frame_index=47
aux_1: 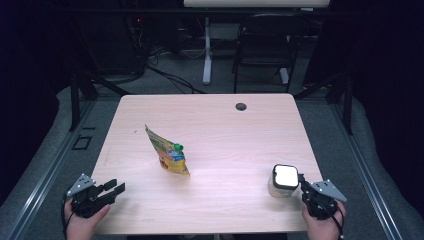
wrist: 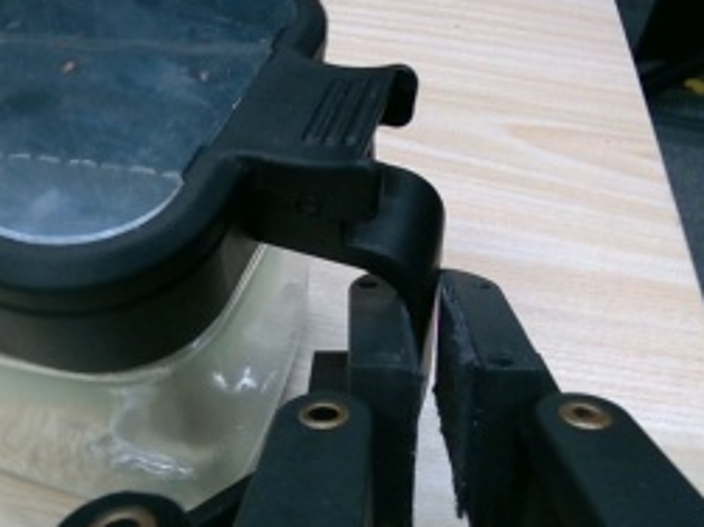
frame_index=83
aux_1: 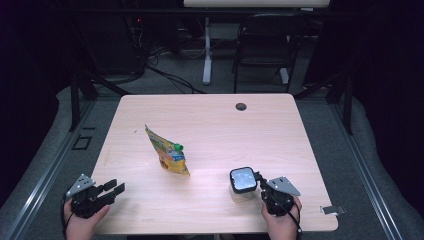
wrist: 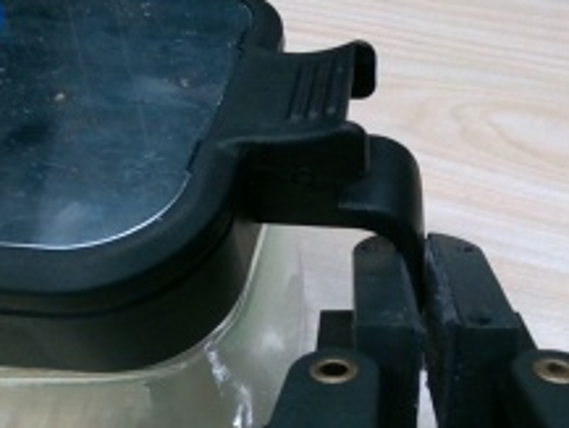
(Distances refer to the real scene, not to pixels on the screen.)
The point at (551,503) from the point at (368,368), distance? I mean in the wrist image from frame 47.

26 millimetres

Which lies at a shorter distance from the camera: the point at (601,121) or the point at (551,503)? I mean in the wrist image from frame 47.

the point at (551,503)

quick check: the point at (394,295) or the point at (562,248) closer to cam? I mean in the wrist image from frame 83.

the point at (394,295)

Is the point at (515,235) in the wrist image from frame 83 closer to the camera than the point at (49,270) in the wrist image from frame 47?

no

